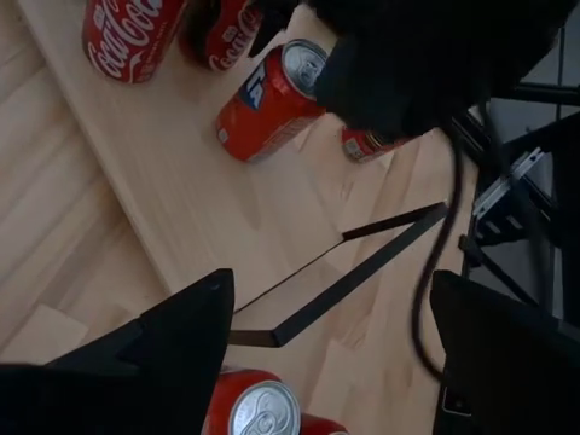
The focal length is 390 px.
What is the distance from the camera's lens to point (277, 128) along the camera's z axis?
335 mm

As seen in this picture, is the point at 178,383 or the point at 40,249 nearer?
the point at 178,383

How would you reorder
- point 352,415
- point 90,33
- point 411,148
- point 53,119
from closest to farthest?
point 90,33 < point 53,119 < point 352,415 < point 411,148

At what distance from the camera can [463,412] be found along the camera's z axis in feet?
1.56

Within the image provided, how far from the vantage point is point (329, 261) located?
476mm

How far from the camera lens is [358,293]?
489mm

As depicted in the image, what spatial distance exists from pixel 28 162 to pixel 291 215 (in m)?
0.24

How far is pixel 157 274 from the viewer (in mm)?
363

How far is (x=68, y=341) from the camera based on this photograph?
1.024 ft

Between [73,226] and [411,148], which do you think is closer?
[73,226]

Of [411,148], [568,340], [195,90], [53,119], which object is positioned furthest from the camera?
[411,148]

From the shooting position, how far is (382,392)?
0.47m

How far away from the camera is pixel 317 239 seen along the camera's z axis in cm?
42.4

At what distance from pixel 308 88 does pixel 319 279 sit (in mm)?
238

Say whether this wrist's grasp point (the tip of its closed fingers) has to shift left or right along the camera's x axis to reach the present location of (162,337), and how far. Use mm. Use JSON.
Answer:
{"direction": "left", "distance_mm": 34}

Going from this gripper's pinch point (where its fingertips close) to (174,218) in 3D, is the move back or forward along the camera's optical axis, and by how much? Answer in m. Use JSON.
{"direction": "forward", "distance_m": 0.235}

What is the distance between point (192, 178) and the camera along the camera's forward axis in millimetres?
364

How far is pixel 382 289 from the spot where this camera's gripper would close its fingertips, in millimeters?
425

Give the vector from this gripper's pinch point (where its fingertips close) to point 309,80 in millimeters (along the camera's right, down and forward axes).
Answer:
(3, -126, 193)

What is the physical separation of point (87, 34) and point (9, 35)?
0.10 meters

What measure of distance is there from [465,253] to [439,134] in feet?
0.70

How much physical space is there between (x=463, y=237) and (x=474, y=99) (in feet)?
1.70

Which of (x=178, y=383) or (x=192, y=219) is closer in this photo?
(x=178, y=383)

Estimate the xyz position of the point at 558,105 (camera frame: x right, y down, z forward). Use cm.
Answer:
(44.9, -18.7, 63.8)

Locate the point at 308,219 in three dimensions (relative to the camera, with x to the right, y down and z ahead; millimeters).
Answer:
(21, 2, 426)

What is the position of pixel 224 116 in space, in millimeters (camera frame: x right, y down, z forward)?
(-61, -95, 370)

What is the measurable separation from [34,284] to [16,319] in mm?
28
